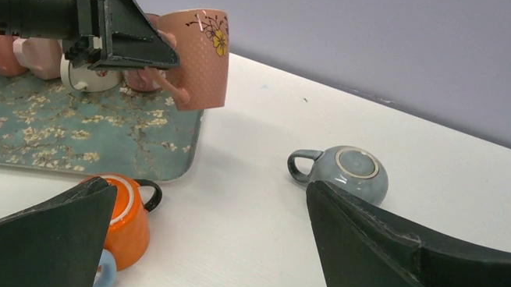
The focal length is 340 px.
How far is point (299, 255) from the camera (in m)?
0.419
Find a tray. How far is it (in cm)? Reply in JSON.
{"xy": [17, 121], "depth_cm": 55.7}
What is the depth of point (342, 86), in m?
0.680
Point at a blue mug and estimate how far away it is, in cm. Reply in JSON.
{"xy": [102, 286], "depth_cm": 35.8}
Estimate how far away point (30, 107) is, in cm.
58.4
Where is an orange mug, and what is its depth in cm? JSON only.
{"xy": [127, 236], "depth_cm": 36.2}
